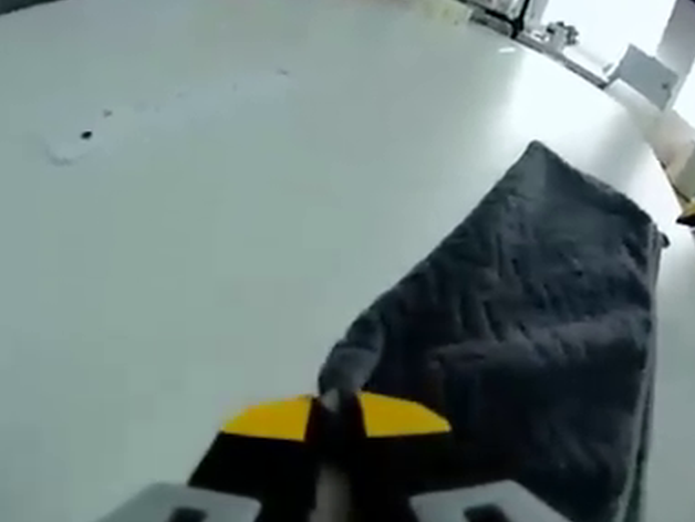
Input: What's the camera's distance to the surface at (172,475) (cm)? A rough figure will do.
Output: About 12 centimeters from the camera.
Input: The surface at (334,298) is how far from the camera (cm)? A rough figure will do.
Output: Depth: 20 centimeters.
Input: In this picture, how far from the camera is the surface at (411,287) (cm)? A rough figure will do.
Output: 17 centimeters, roughly.
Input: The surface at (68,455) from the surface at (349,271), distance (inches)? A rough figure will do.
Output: Looks like 7 inches.
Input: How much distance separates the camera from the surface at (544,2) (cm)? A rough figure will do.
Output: The surface at (544,2) sits about 399 centimeters away.
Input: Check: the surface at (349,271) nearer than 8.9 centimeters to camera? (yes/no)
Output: no
